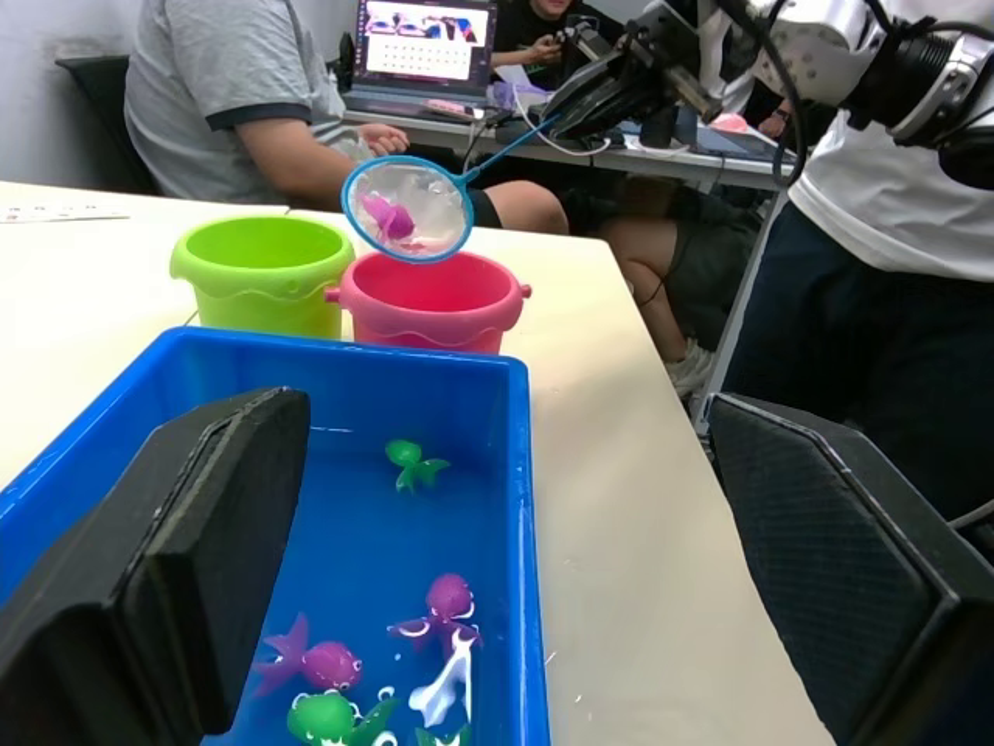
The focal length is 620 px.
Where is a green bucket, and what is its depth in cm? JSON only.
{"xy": [243, 294], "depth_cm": 37.0}
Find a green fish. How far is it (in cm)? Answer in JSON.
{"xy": [401, 451], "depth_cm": 34.0}
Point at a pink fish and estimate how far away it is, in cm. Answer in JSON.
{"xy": [330, 664], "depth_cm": 22.9}
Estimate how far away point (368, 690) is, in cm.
23.0
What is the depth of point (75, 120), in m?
0.906
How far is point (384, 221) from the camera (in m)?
0.413
